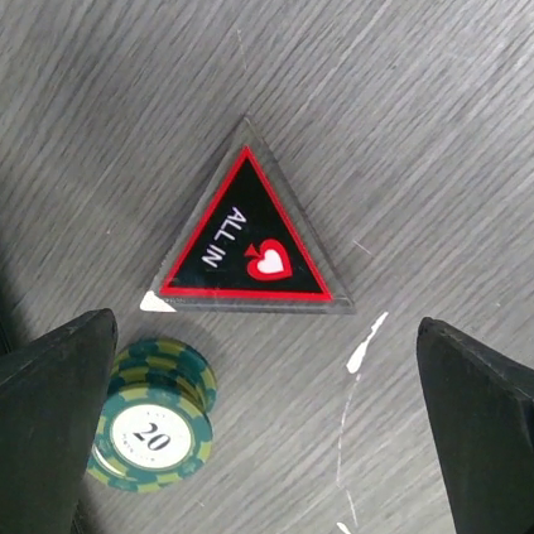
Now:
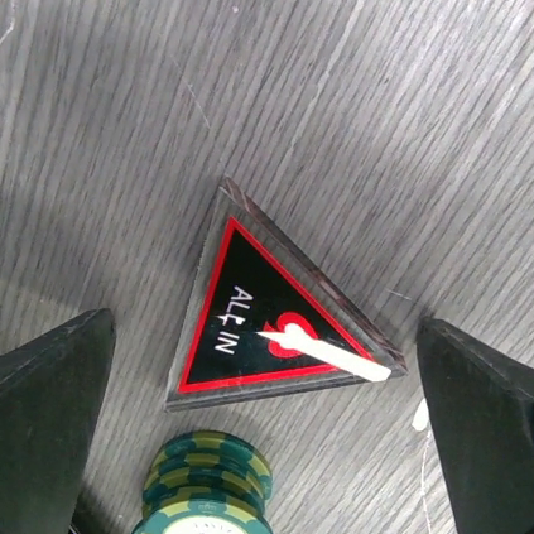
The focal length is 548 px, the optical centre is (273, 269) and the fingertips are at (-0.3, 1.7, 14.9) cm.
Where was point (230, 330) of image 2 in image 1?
[219, 245]
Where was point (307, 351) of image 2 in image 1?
[278, 278]
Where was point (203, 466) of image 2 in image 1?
[161, 368]
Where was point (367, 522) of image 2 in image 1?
[288, 451]
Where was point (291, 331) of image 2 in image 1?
[269, 257]
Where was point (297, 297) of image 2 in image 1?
[282, 228]
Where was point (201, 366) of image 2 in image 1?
[186, 271]
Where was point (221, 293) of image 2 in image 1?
[220, 211]
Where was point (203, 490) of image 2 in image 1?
[160, 384]
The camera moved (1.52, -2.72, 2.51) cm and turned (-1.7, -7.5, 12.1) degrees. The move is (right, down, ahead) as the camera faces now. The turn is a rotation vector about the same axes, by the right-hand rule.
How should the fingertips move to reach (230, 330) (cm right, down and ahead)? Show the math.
Match in image 1: (219, 245)
Lens distortion: small
Without the rotation = (219, 245) rotated by (1.7, 7.5, -12.1) degrees = (285, 233)
Disparity in y = 233 − 330 = -97 px
Pixels from centre = 233 − 269 = -36 px
Depth = (focal length × move down − pixels from centre × move ahead) ÷ disparity = (548 × (-2.72) − (-36) × 2.51) ÷ (-97) = (-1490.56 − (-90.36)) ÷ (-97) = -1400.2 ÷ (-97) = 14.4 cm
Right of the camera = (x − centre x) × depth ÷ focal length = (230 − 273) × 14.4 ÷ 548 = -1.1 cm
Down from the camera = (y − centre y) × depth ÷ focal length = (330 − 269) × 14.4 ÷ 548 = 1.6 cm
Offset = (right, down, depth) − fingertips = (-1.1, 1.6, 14.4) − (-0.3, 1.7, 14.9) = (-0.8, -0.1, -0.5) cm
Between the fingers? yes
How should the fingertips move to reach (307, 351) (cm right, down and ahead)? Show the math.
Match in image 1: (278, 278)
Lens distortion: small
Without the rotation = (278, 278) rotated by (1.7, 7.5, -12.1) degrees = (350, 253)
Disparity in y = 253 − 351 = -98 px
Pixels from centre = 253 − 269 = -16 px
Depth = (focal length × move down − pixels from centre × move ahead) ÷ disparity = (548 × (-2.72) − (-16) × 2.51) ÷ (-98) = (-1490.56 − (-40.16)) ÷ (-98) = -1450.4 ÷ (-98) = 14.8 cm
Right of the camera = (x − centre x) × depth ÷ focal length = (307 − 273) × 14.8 ÷ 548 = 0.9 cm
Down from the camera = (y − centre y) × depth ÷ focal length = (351 − 269) × 14.8 ÷ 548 = 2.2 cm
Offset = (right, down, depth) − fingertips = (0.9, 2.2, 14.8) − (-0.3, 1.7, 14.9) = (1.2, 0.5, -0.1) cm
Between the fingers? yes
